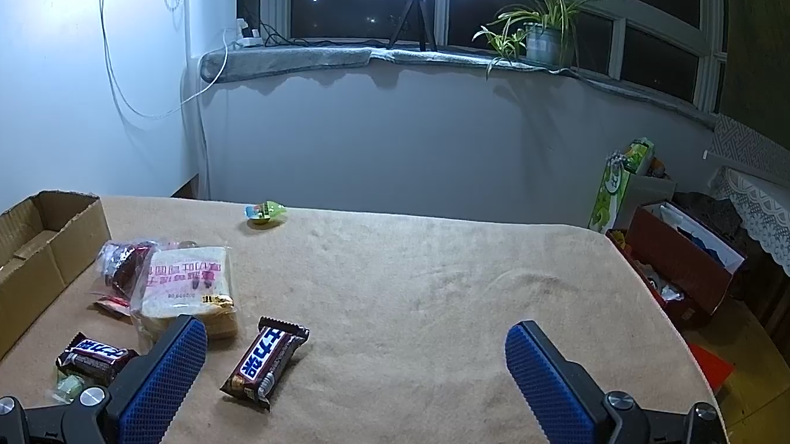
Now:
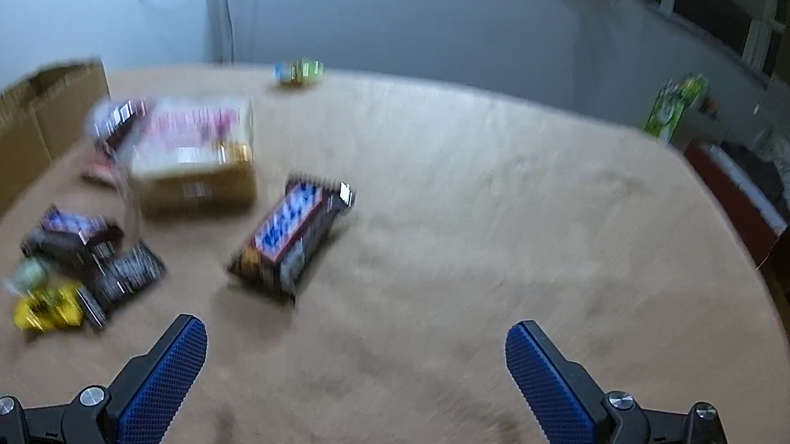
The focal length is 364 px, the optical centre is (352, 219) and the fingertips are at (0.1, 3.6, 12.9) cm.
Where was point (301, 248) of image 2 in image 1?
[271, 372]
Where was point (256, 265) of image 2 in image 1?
[241, 385]
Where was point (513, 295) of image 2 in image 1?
[425, 397]
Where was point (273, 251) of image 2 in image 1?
[252, 375]
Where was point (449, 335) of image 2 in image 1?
[376, 428]
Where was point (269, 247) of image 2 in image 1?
[249, 372]
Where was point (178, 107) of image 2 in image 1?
[172, 258]
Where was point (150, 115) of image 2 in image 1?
[149, 261]
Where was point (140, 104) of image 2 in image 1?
[139, 248]
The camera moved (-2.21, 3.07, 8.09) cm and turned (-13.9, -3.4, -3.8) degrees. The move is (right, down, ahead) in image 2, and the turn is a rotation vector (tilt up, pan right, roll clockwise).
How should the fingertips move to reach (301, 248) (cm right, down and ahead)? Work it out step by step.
Match in image 1: (271, 372)
Lens distortion: too large to triangulate
Depth ~ 16.9 cm
Right of the camera = (x - centre x) * depth / focal length = (301 - 352) * 16.9 / 364 = -2.4 cm
Down from the camera = (y - centre y) * depth / focal length = (248 - 219) * 16.9 / 364 = 1.3 cm
Offset = (right, down, depth) - fingertips = (-2.4, 1.3, 16.9) - (0.1, 3.6, 12.9) = (-2.5, -2.3, 4.0) cm
Would the fingertips close on that exact spot? no
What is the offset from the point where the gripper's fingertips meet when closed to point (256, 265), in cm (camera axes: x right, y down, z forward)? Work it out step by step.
Match in image 1: (241, 385)
Lens distortion: too large to triangulate
Depth ~ 15.8 cm
Right of the camera ~ -4.3 cm
Down from the camera ~ 2.1 cm
Offset = (right, down, depth) - fingertips = (-4.3, 2.1, 15.8) - (0.1, 3.6, 12.9) = (-4.4, -1.5, 2.9) cm
Would the fingertips close on that exact spot? no
